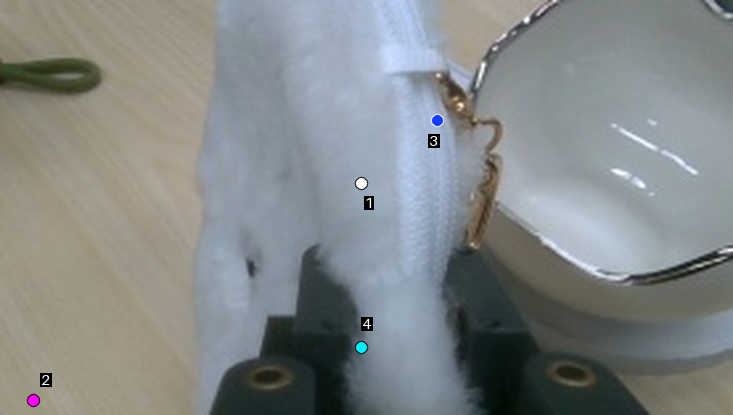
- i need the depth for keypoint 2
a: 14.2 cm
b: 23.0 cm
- b
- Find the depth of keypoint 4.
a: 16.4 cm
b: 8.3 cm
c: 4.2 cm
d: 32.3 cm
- b
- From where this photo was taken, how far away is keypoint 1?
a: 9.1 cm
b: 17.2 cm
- a
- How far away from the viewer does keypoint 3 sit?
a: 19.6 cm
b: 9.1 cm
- b
